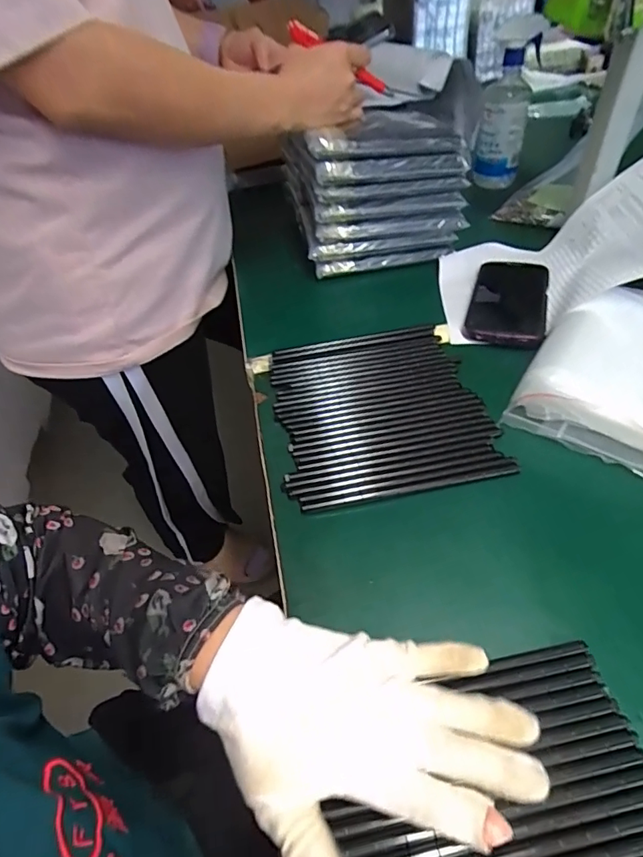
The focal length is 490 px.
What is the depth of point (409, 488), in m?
0.372
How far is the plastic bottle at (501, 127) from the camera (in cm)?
74.3
